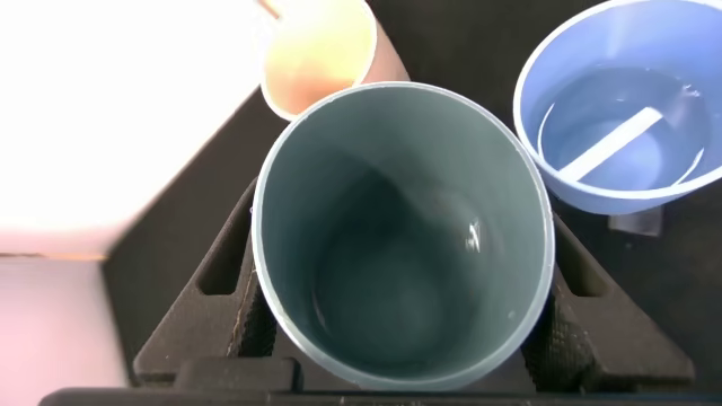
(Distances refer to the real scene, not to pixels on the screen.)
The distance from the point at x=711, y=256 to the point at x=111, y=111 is 449 millimeters.
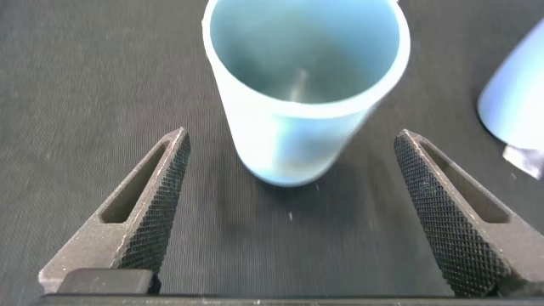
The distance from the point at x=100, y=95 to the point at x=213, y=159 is 104 millimeters.
